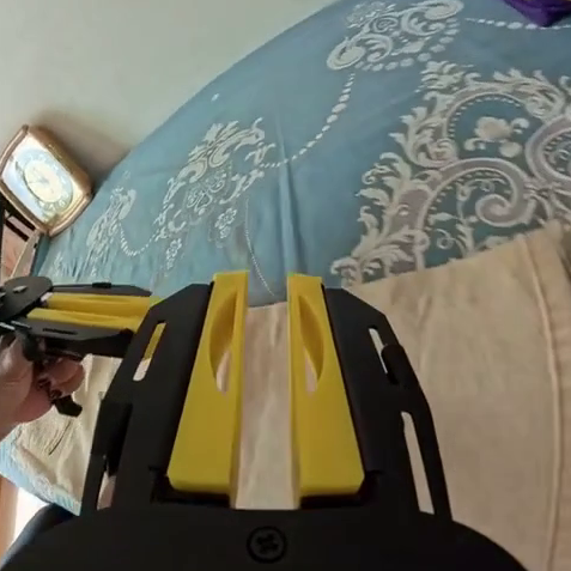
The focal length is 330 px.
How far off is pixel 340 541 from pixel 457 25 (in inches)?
22.88

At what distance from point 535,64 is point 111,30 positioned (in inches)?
36.41

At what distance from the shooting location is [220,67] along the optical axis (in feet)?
2.56

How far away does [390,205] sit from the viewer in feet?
0.96

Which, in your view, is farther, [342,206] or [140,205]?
[140,205]

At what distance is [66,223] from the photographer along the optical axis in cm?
105.1

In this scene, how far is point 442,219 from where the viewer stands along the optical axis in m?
0.26

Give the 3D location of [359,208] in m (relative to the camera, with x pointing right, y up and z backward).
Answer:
(0.072, 0.073, -0.314)

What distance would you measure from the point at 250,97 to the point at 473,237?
0.54m

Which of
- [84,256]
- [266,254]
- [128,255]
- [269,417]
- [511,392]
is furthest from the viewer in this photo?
[84,256]

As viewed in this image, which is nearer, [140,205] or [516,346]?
[516,346]

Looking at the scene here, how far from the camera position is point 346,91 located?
0.42 m

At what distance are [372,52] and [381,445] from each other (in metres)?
0.57

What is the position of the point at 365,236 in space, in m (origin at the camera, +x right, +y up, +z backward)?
(0.072, 0.044, -0.294)

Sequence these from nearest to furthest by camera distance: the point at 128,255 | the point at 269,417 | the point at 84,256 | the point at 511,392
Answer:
1. the point at 511,392
2. the point at 269,417
3. the point at 128,255
4. the point at 84,256

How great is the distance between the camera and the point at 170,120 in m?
0.85

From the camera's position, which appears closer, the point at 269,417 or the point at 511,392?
the point at 511,392

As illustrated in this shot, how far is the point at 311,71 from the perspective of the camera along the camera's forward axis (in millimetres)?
515

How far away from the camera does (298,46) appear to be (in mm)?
613

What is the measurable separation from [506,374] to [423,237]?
0.416 ft

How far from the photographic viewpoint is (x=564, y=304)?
0.17 metres

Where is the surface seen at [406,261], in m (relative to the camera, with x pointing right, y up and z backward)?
(0.096, 0.019, -0.258)

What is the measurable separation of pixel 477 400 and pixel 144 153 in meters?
0.95
